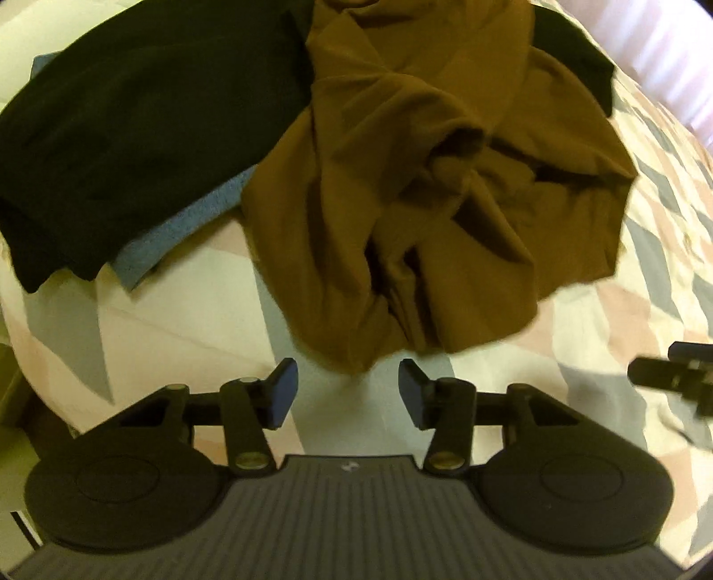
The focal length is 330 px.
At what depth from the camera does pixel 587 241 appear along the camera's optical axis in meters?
0.249

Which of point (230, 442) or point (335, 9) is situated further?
point (335, 9)

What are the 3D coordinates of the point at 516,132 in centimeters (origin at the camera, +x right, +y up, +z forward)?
(12.0, 11.2, 20.4)

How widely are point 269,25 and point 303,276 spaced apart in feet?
0.697

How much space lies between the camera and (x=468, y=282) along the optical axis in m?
0.196

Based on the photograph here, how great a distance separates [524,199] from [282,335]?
208 mm

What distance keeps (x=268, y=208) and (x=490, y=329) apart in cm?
15.8

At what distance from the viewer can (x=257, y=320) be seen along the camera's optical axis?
0.659ft

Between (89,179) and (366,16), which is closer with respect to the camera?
(89,179)

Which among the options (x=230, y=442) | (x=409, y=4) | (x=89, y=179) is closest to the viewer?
(x=230, y=442)

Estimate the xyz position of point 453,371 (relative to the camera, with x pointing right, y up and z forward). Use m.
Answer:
(0.070, -0.061, 0.218)

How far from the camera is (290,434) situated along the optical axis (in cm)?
19.3

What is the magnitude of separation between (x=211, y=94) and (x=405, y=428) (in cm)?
26.2

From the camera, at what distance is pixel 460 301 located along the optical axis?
0.635ft

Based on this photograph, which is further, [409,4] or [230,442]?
[409,4]

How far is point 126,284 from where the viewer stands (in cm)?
16.1

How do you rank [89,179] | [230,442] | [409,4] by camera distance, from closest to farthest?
1. [230,442]
2. [89,179]
3. [409,4]

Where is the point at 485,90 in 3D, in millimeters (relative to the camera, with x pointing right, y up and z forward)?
(90, 134, 186)

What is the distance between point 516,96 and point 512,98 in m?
0.016

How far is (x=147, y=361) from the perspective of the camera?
18.1 cm

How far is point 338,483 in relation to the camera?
54 mm

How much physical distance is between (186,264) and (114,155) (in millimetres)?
89

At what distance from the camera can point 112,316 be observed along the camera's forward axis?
0.182 m
